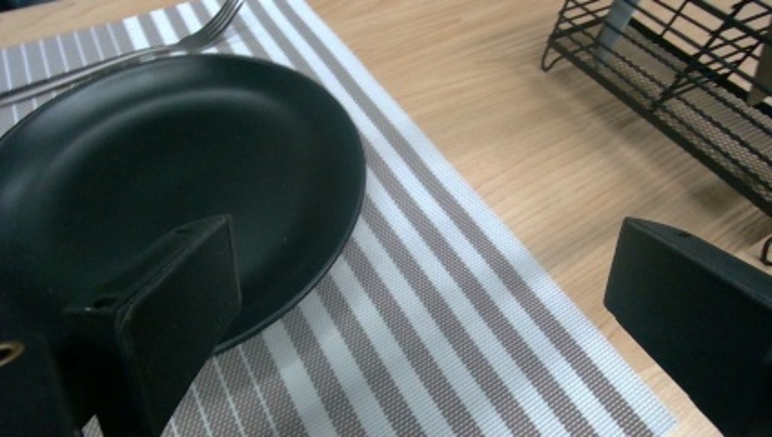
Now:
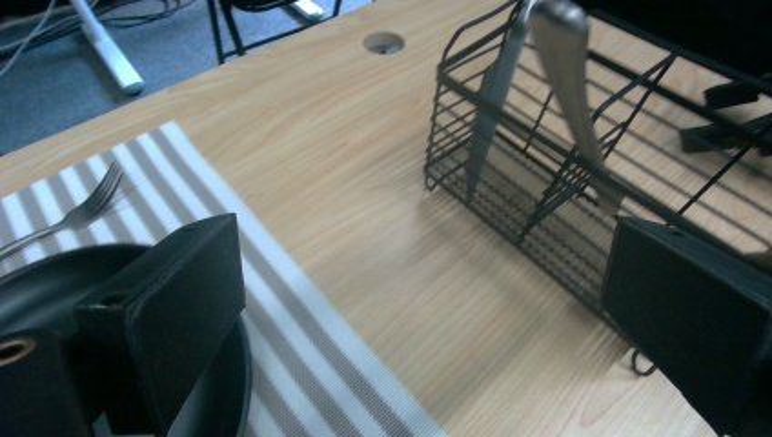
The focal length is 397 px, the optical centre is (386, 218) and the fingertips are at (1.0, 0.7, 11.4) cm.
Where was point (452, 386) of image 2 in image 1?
[560, 240]
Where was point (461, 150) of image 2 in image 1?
[594, 28]
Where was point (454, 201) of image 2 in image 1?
[572, 81]
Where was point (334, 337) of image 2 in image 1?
[439, 177]
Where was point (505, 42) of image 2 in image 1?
out of view
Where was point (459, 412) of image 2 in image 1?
[566, 262]
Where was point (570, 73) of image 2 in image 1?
out of view
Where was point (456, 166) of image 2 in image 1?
[586, 41]
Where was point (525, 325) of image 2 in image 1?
[641, 200]
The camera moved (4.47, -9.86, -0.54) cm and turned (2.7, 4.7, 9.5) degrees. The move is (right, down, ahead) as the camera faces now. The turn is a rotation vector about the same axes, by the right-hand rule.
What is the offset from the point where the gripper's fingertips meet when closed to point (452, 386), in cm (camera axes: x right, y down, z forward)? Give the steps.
Match in image 1: (560, 240)
Lens distortion: small
With the camera's turn undone = (560, 240) rotated by (-2.7, -4.7, -9.5) degrees = (526, 232)
Disparity in y = 232 - 386 = -154 px
Pixels from centre = 232 - 218 = 14 px
Depth = (focal length * move down - pixels from centre * move ahead) / disparity = (397 * (-9.86) - 14 * (-0.54)) / (-154) = (-3914.42 - (-7.56)) / (-154) = -3906.86 / (-154) = 25.4 cm
Right of the camera = (x - centre x) * depth / focal length = (452 - 386) * 25.4 / 397 = 4.2 cm
Down from the camera = (y - centre y) * depth / focal length = (386 - 218) * 25.4 / 397 = 10.7 cm
Offset = (right, down, depth) - fingertips = (4.2, 10.7, 25.4) - (1.0, 0.7, 11.4) = (3.2, 10.0, 14.0) cm
Would closing now pinch that exact spot? no
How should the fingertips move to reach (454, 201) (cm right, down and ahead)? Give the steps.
Match in image 1: (572, 81)
Lens distortion: small
With the camera's turn undone = (572, 81) rotated by (-2.7, -4.7, -9.5) degrees = (509, 81)
Disparity in y = 81 - 201 = -120 px
Pixels from centre = 81 - 218 = -137 px
Depth = (focal length * move down - pixels from centre * move ahead) / disparity = (397 * (-9.86) - (-137) * (-0.54)) / (-120) = (-3914.42 - 73.98) / (-120) = -3988.4 / (-120) = 33.2 cm
Right of the camera = (x - centre x) * depth / focal length = (454 - 386) * 33.2 / 397 = 5.7 cm
Down from the camera = (y - centre y) * depth / focal length = (201 - 218) * 33.2 / 397 = -1.4 cm
Offset = (right, down, depth) - fingertips = (5.7, -1.4, 33.2) - (1.0, 0.7, 11.4) = (4.7, -2.1, 21.8) cm
Would closing now pinch that exact spot? no
